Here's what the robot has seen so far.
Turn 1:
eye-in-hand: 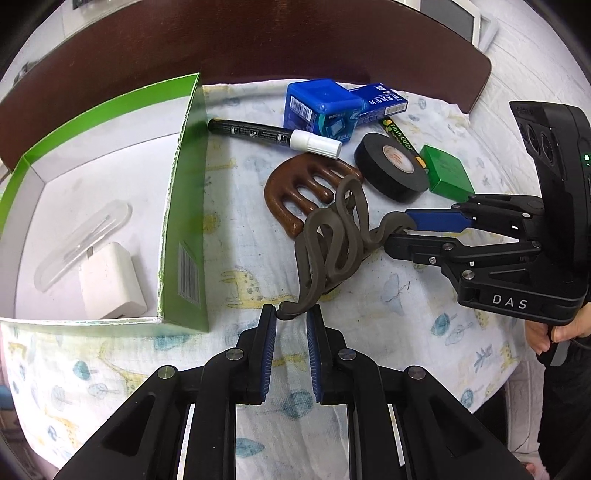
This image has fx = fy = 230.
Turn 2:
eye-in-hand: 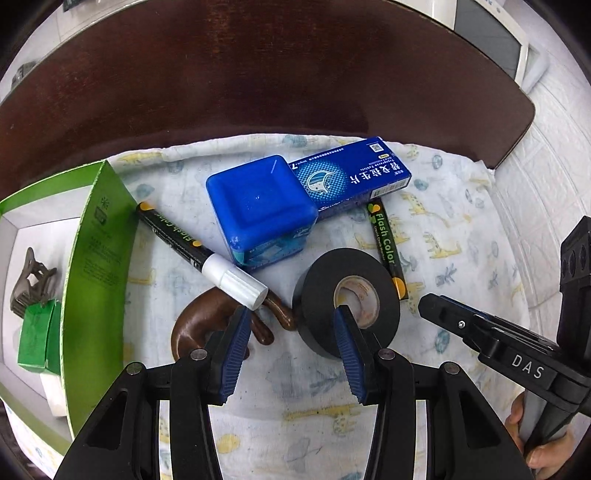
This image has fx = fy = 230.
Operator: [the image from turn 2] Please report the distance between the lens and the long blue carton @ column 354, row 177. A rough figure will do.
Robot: 0.17 metres
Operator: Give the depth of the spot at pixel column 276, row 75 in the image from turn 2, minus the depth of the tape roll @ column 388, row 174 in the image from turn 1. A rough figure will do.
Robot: -0.03 metres
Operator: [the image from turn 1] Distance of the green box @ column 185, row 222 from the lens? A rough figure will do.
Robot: 0.11 metres
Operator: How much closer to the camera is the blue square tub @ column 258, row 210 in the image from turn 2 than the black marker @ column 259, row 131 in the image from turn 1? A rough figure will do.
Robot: 0.06 metres
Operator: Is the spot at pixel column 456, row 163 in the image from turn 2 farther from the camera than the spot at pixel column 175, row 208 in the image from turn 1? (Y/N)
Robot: Y
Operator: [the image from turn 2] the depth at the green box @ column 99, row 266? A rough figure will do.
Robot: 0.11 metres
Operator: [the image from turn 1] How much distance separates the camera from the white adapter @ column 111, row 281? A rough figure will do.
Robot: 0.11 metres
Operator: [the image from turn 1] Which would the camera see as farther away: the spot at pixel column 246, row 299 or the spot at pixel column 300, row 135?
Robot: the spot at pixel column 300, row 135
